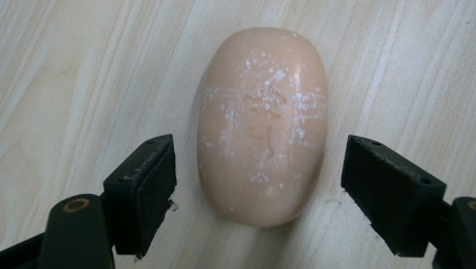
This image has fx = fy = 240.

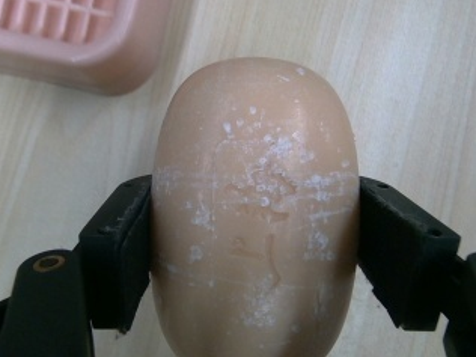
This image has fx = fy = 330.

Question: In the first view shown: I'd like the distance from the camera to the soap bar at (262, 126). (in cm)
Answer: 10.2 cm

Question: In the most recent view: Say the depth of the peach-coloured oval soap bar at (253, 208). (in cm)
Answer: 7.4 cm

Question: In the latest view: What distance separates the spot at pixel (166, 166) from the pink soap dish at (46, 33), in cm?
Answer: 8.3 cm

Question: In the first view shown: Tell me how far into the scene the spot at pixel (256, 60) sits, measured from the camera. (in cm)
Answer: 10.4 cm

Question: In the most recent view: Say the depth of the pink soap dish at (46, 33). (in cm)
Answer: 11.7 cm

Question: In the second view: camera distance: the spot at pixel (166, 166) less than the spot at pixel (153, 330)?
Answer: yes

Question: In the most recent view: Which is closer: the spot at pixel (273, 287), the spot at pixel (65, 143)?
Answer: the spot at pixel (273, 287)

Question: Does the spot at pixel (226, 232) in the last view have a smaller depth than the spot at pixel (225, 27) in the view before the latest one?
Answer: yes

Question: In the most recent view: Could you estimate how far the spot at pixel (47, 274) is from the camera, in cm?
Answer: 6.1 cm

